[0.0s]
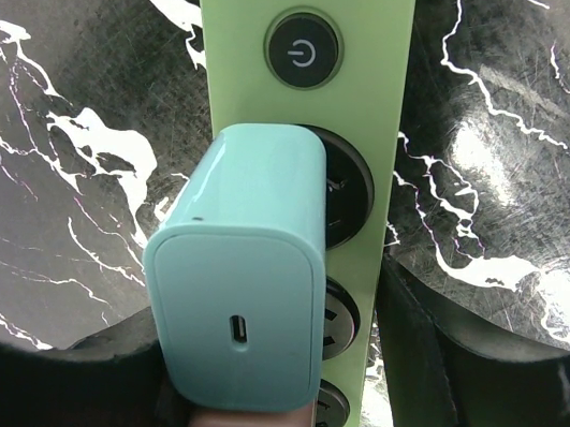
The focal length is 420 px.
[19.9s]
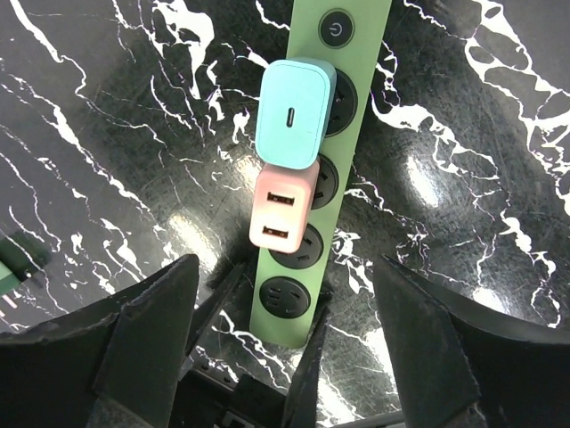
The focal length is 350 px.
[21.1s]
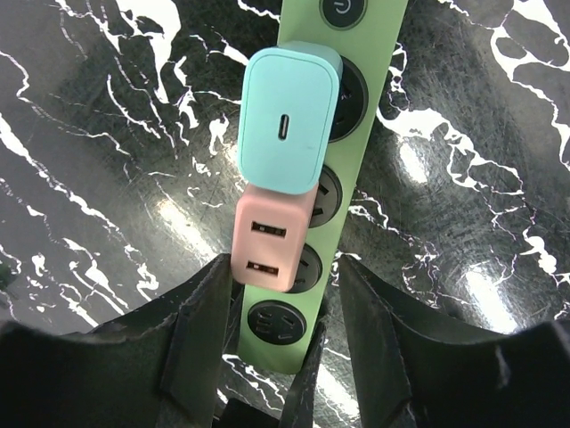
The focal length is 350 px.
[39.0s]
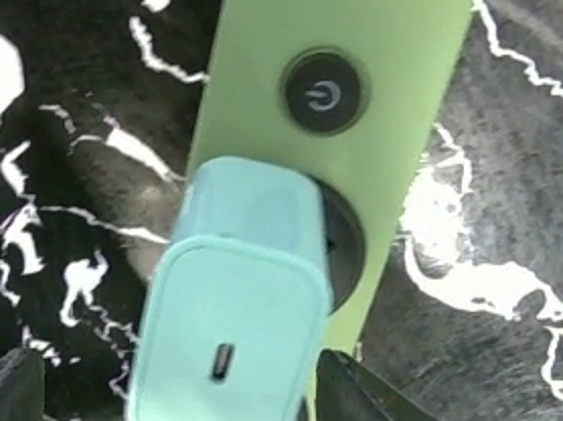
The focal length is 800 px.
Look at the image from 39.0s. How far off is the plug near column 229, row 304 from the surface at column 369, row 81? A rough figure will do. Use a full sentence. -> In the real scene, the surface at column 369, row 81 and the plug near column 229, row 304 are separated by 6 centimeters, point to point.
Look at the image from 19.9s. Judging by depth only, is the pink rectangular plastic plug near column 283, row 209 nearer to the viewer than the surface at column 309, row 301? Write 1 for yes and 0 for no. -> 1
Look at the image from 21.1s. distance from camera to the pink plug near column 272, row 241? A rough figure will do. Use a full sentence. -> In camera coordinates, the pink plug near column 272, row 241 has a depth of 13 centimeters.
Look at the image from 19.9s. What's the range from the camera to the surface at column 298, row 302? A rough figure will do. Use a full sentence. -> The estimated depth of the surface at column 298, row 302 from the camera is 24 centimeters.
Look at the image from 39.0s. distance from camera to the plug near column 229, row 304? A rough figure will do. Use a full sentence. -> Looking through the camera, the plug near column 229, row 304 is about 12 centimeters away.
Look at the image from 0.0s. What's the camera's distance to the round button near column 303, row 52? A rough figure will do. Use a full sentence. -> From the lens, the round button near column 303, row 52 is about 9 centimeters away.
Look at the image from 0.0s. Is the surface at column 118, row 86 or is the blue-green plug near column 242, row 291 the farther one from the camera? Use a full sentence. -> Seen from the camera, of the surface at column 118, row 86 and the blue-green plug near column 242, row 291 the further one is the surface at column 118, row 86.
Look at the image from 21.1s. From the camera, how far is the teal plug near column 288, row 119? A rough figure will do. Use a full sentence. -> The camera's distance to the teal plug near column 288, row 119 comes out to 11 centimeters.
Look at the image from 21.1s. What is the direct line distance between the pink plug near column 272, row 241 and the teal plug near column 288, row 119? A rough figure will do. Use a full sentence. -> The teal plug near column 288, row 119 lies at a distance from the pink plug near column 272, row 241 of about 4 centimeters.
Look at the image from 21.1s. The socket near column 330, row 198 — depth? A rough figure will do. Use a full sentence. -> The estimated depth of the socket near column 330, row 198 from the camera is 16 centimeters.
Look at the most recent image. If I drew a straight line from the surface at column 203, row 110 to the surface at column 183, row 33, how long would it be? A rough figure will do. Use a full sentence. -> Measured in 3D, the distance from the surface at column 203, row 110 to the surface at column 183, row 33 is 3 centimeters.
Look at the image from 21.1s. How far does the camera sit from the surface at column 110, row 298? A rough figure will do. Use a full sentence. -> The camera sees the surface at column 110, row 298 at a depth of 27 centimeters.
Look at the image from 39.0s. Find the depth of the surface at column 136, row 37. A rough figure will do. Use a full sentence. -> From the lens, the surface at column 136, row 37 is about 18 centimeters away.
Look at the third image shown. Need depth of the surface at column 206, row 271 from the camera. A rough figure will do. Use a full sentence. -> The camera's distance to the surface at column 206, row 271 comes out to 12 centimeters.
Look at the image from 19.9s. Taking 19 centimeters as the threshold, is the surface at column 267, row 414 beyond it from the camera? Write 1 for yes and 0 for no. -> 1
